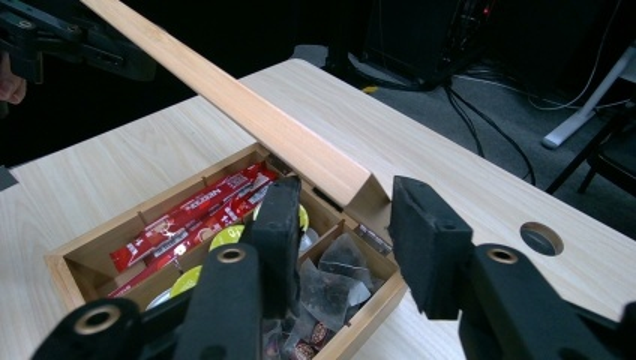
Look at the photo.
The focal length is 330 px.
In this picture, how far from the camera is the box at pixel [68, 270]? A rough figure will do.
267 mm
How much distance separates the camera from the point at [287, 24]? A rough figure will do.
1299 mm
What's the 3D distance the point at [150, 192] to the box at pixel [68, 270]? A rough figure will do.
167 mm
